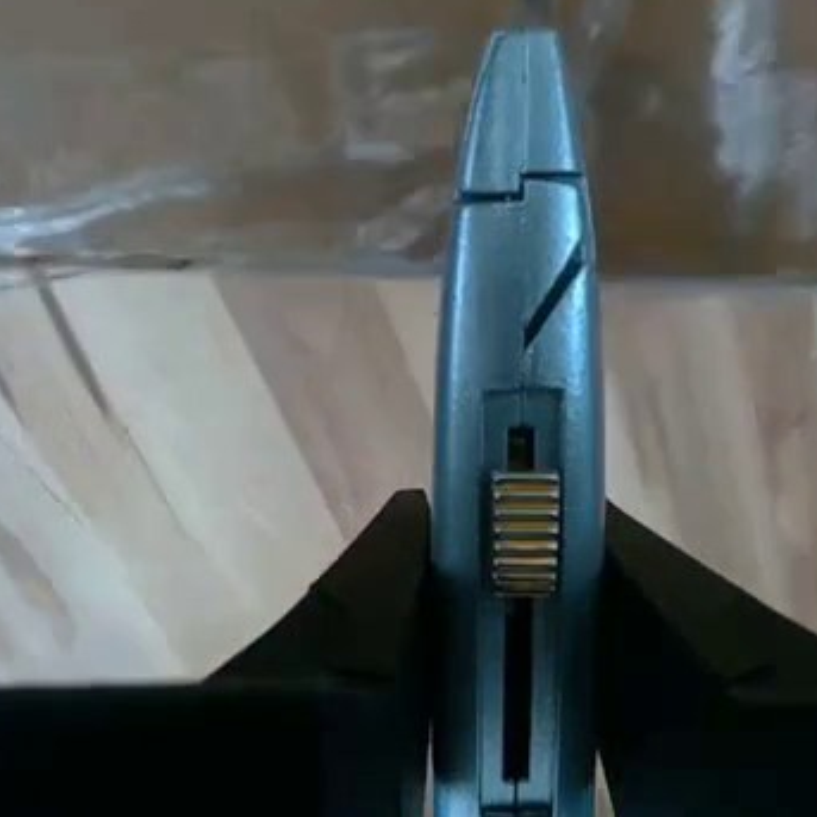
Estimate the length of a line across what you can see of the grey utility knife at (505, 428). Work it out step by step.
Actual span: about 1.7 cm
Edge pixels: (437, 428), (601, 428)
Span in pixels = 601 - 437 = 164 px
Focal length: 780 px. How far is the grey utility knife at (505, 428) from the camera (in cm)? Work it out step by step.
Distance = focal length * actual span / span in pixels = 780 * 1.7 / 164 = 8.1 cm
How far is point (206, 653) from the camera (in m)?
0.292
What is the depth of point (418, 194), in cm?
19.3
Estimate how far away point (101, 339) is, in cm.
22.9
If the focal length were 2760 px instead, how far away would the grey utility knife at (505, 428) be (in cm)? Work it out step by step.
Distance = focal length * actual span / span in pixels = 2760 * 1.7 / 164 = 28.6 cm
